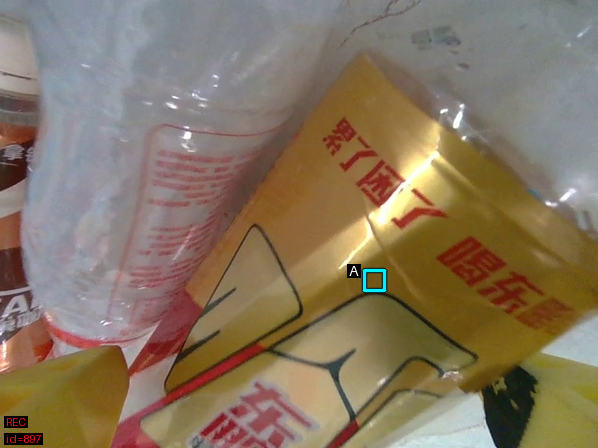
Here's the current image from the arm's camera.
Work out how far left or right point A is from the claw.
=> 14 mm right
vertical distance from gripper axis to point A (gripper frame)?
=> 33 mm up
